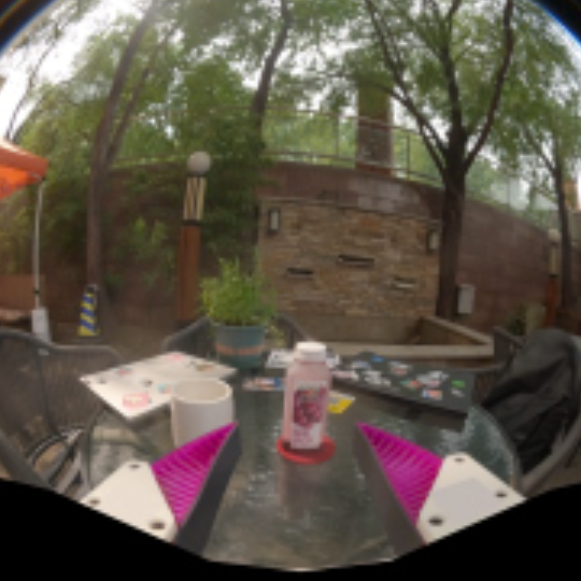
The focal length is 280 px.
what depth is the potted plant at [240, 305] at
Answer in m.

Roughly 0.69 m

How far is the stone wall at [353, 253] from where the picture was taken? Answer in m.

Roughly 3.37 m

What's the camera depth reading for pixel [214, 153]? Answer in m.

Roughly 2.73 m

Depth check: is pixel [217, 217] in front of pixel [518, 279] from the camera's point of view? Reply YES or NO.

YES

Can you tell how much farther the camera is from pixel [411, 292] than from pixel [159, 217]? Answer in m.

Roughly 0.65 m

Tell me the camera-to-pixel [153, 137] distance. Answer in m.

Roughly 2.72 m

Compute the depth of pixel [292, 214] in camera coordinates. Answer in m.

Roughly 3.25 m

